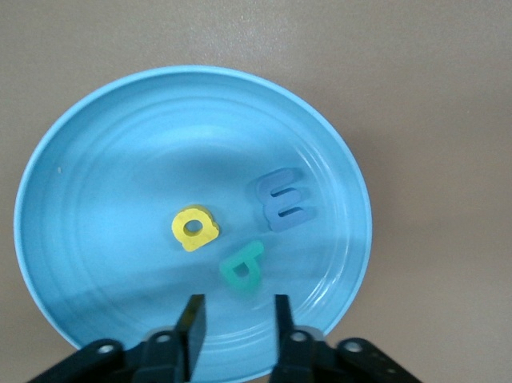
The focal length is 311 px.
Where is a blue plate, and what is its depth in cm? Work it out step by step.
Pixel: (71, 160)
Edges: (26, 169), (365, 270)
Size in the image = √((365 − 26)² + (270 − 169)²) = 354 px
Real size ≈ 19.3 cm
Depth = focal length × real size / size in the image = 311 × 19.3 / 354 = 17.0 cm
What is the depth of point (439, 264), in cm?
22.8
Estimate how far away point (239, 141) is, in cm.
17.9
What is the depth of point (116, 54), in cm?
16.6
